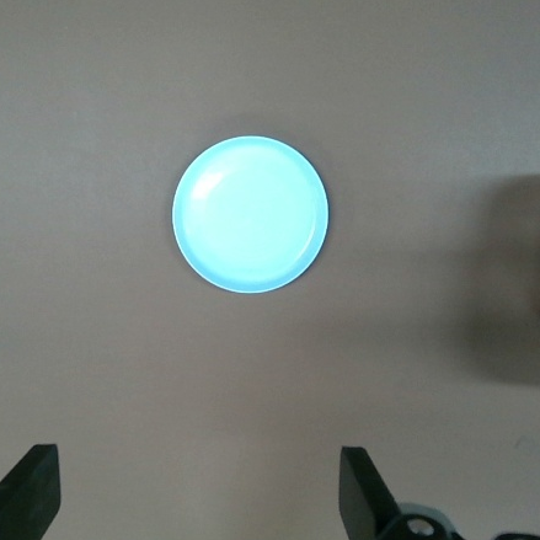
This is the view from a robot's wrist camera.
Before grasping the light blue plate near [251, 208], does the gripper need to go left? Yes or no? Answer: No
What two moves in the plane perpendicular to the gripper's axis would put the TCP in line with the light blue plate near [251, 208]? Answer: Right by 3.7 centimetres, then up by 12.7 centimetres
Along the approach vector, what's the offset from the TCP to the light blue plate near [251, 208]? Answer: 42.0 centimetres
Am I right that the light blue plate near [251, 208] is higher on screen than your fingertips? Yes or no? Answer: Yes
